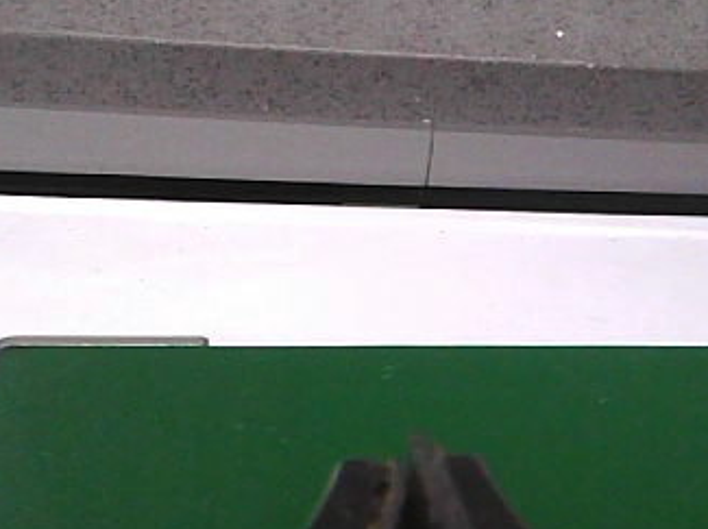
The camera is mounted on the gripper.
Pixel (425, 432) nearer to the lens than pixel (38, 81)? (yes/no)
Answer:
yes
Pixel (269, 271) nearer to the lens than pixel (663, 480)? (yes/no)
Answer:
no
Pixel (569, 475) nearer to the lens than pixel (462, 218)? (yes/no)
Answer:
yes
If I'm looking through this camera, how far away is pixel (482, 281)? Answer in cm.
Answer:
55.1 centimetres
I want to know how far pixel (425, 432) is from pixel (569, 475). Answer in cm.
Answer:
5.2 centimetres
